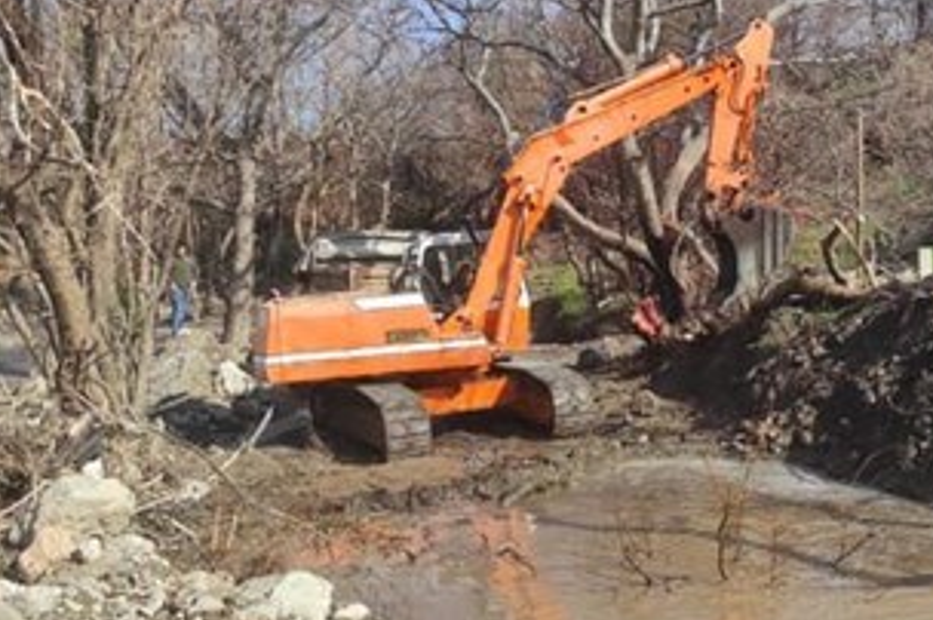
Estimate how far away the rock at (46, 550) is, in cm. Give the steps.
Opposite edges: (68, 528), (22, 580)
Actual span ~ 35.3 cm
Apparent span = sqrt((68 - 22)**2 + (580 - 528)**2) = 69 px
Focal length ~ 1720 px
Distance = focal length * actual span / apparent span = 1720 * 35.3 / 69 = 879.9 cm
